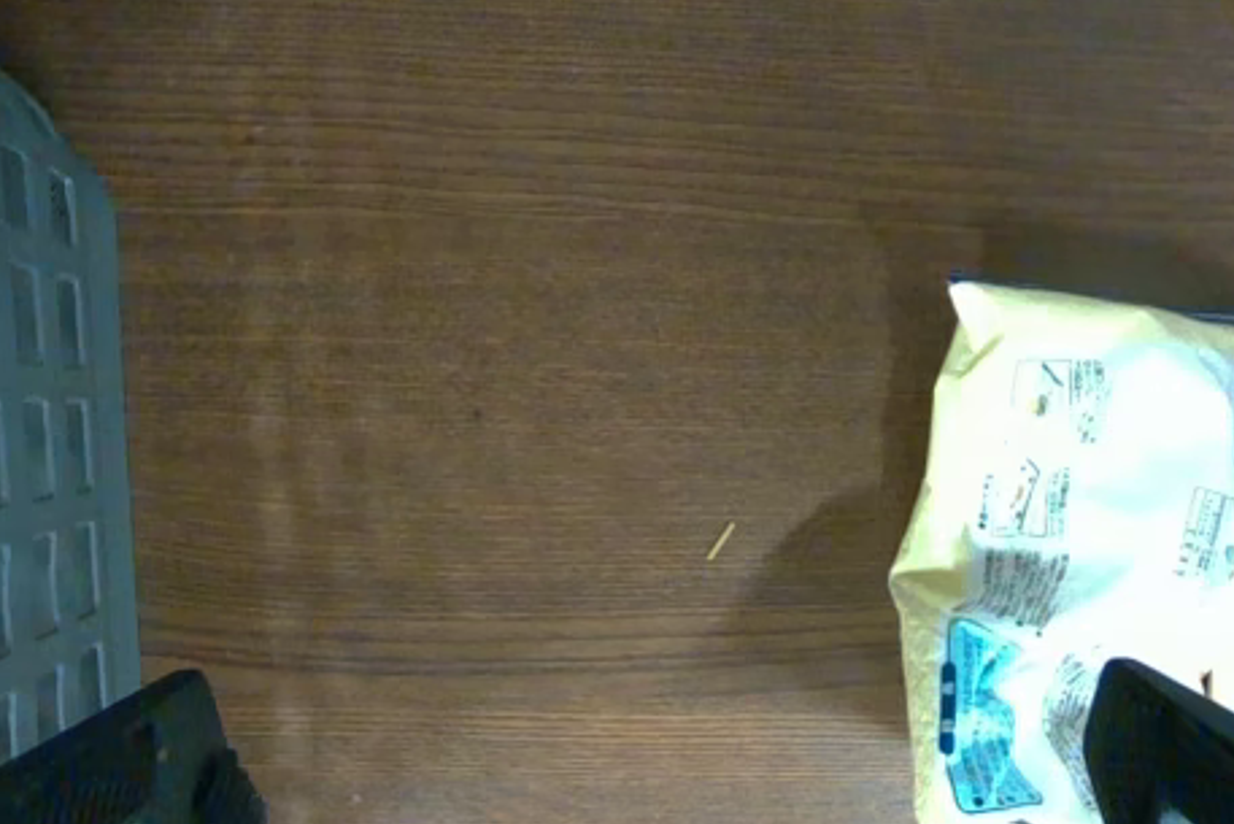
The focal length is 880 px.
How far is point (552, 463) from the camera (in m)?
0.317
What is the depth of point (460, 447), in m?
0.316
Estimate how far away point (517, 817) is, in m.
0.315
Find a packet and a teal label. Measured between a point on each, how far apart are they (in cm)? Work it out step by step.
Packet: at (1105, 401), depth ~ 29.2 cm
Teal label: at (992, 790), depth ~ 26.9 cm
Offset in the image plane ~ 12.9 cm
Depth offset = 29.2 - 26.9 = 2.3 cm
Distance = sqrt(offset in the image plane**2 + depth offset**2) = sqrt(12.9**2 + 2.3**2) = 13.1 cm
